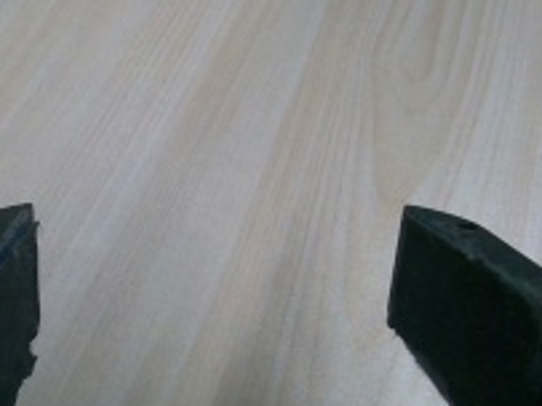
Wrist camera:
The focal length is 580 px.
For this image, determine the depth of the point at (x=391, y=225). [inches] ~6.7 in
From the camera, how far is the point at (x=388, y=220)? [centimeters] ~17.2 cm
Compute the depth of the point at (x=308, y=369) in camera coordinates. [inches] ~5.7 in
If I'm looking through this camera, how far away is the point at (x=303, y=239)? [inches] ~6.5 in
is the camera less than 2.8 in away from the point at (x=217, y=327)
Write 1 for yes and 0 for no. 0
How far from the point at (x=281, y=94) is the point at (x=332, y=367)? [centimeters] ~8.9 cm
